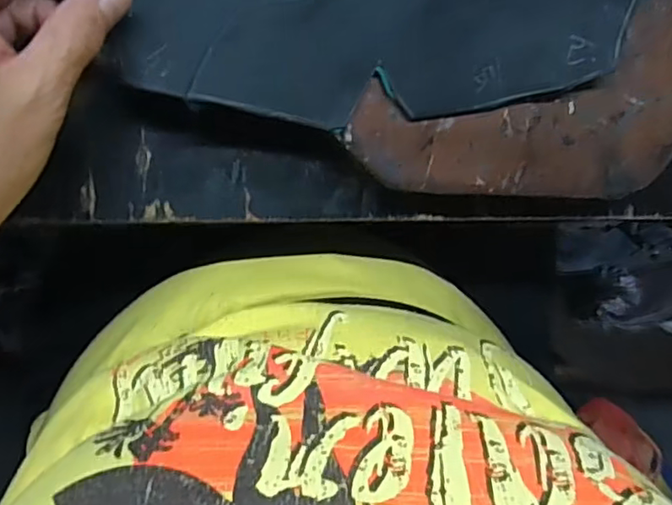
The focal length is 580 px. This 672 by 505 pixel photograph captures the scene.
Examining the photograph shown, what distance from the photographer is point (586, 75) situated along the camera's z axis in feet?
0.970

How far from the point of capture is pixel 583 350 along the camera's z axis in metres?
1.048

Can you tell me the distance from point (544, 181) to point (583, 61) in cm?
6.2

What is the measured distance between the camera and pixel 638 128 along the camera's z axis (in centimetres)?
31.3

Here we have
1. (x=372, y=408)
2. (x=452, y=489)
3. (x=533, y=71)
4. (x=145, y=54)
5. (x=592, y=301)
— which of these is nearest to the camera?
(x=452, y=489)

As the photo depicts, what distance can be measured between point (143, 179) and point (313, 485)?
0.172m

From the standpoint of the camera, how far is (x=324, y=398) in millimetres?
216

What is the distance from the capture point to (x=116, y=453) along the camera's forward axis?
190 millimetres

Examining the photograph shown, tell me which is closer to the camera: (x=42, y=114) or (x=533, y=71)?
(x=42, y=114)

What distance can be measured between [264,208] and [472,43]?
13.0 cm

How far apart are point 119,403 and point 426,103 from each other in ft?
0.653

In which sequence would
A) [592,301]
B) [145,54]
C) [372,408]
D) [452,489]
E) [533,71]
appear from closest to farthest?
[452,489]
[372,408]
[145,54]
[533,71]
[592,301]

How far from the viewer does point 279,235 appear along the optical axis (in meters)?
0.394

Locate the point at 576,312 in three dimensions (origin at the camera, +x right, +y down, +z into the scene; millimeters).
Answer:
(421, 103, 1051)

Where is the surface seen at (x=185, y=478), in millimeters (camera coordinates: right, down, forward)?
(-47, 69, 179)

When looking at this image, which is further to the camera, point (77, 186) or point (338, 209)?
point (338, 209)

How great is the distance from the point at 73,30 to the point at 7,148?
0.052 meters

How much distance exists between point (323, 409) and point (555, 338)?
94.4cm

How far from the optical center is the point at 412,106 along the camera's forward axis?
0.932 feet

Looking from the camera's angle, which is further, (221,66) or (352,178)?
(352,178)

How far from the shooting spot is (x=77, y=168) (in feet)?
0.898

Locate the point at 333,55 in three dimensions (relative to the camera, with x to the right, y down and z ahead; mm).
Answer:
(-2, -92, 270)

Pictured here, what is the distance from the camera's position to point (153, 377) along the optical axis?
9.88 inches
